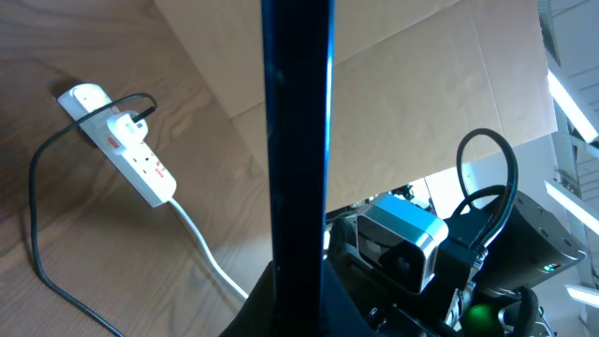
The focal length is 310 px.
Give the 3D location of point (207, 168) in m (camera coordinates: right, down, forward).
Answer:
(-0.214, -0.002, 0.691)

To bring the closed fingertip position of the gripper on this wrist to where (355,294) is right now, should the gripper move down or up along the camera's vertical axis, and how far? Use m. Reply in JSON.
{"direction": "down", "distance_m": 0.044}

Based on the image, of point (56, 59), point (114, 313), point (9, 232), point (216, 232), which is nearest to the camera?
point (9, 232)

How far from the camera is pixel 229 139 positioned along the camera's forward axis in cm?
85.3

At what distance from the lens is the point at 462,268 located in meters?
0.192

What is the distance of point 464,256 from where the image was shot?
19.2 centimetres

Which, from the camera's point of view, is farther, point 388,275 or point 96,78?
point 96,78

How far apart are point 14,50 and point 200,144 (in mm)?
357

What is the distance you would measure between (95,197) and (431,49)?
2.537 ft

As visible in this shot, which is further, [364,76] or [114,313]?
[364,76]

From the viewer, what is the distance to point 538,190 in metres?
3.776

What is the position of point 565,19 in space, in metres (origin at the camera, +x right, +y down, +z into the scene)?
(2.503, -1.418, 2.858)

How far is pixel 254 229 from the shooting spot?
0.774 meters

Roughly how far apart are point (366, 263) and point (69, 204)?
37.5 cm

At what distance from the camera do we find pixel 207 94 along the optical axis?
0.834 meters

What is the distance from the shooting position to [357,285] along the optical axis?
0.193m

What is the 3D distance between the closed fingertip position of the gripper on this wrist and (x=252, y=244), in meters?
0.670

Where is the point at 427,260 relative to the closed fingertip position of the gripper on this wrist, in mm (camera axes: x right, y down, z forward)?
(63, 11, 53)

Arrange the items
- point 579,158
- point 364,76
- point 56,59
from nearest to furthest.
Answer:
1. point 56,59
2. point 364,76
3. point 579,158

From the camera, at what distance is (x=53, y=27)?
1.505ft

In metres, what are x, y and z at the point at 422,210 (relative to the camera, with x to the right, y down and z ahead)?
(0.063, 0.022, 0.158)

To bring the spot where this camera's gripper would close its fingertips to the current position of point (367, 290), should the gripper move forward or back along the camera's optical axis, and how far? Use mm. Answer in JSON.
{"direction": "forward", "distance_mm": 97}

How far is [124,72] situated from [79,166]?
0.780ft

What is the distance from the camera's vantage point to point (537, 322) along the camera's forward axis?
247 mm

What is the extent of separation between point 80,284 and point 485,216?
42.4 cm

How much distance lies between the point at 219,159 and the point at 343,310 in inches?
28.57

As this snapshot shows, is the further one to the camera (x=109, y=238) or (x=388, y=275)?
(x=109, y=238)
